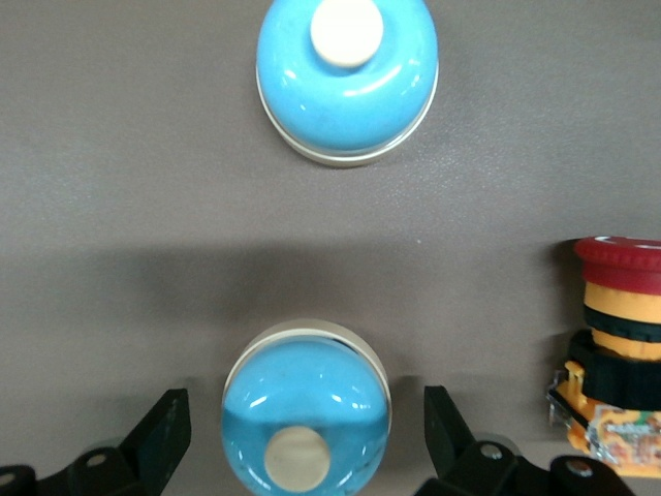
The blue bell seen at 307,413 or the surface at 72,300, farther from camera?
the surface at 72,300

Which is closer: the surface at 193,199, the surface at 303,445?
the surface at 303,445

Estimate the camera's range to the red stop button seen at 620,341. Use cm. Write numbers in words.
thirteen centimetres

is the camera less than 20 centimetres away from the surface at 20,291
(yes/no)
yes

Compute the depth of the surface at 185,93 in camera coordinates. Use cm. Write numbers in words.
fifteen centimetres

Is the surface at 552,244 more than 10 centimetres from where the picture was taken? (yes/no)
yes

